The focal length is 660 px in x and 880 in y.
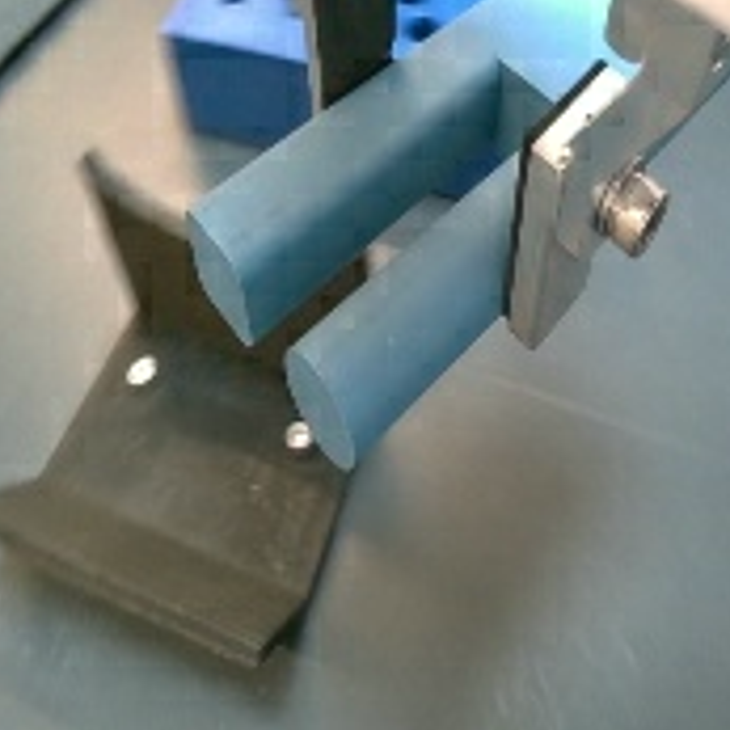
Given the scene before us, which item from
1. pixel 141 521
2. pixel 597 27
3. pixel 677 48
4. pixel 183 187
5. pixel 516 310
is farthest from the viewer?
pixel 183 187

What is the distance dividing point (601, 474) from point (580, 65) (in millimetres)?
155

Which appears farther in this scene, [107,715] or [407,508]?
[407,508]

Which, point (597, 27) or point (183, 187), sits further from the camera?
point (183, 187)

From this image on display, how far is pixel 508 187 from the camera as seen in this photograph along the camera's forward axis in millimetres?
136

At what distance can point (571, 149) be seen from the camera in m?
0.10

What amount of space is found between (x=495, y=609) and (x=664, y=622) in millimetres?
63

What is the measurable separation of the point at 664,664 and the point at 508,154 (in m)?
0.16

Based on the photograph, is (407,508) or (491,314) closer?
(491,314)

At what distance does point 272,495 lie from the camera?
0.27 m

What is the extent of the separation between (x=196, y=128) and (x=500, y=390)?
0.698 feet

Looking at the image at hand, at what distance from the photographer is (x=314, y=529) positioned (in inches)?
10.24

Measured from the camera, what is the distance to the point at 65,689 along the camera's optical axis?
0.24 m

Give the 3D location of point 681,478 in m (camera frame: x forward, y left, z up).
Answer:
(0.266, -0.132, -0.036)

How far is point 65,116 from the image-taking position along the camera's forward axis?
39.8cm

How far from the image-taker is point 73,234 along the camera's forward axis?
0.35 metres

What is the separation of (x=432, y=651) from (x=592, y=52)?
6.49 inches

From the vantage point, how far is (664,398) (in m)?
0.28

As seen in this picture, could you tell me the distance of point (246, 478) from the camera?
0.27 metres

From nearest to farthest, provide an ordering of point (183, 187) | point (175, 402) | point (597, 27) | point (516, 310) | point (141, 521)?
point (516, 310) → point (597, 27) → point (141, 521) → point (175, 402) → point (183, 187)

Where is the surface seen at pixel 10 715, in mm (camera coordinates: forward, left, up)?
(243, 124, -92)

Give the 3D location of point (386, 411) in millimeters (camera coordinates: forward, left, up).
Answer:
(123, -4, -6)

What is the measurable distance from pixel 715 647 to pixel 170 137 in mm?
333
